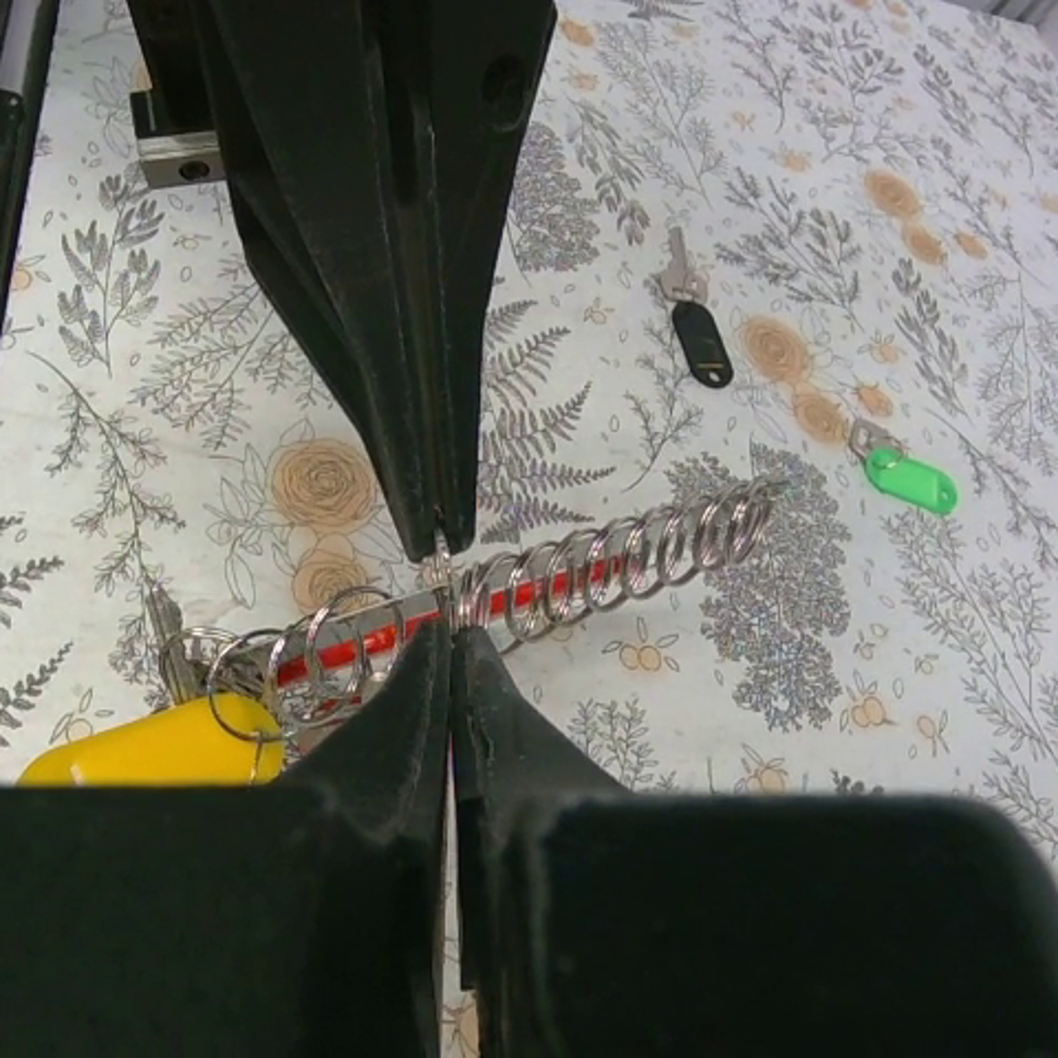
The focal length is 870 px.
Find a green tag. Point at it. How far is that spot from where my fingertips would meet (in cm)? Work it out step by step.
Where the fingertips would meet: at (453, 646), depth ≈ 14.9 cm
Green tag: at (907, 479), depth ≈ 39.1 cm
Ahead = object depth − fingertip depth = 39.1 − 14.9 = 24.2 cm
Right of the fingertips ≈ 20.6 cm
Down from the fingertips ≈ -4.6 cm
Total distance = √(ahead² + right² + down²) = √(24.2² + 20.6² + (-4.6)²) = 32.1 cm
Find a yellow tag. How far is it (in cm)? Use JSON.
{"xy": [177, 748], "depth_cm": 15.6}
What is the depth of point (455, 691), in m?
0.112
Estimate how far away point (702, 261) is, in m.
0.429
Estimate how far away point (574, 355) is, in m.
0.375
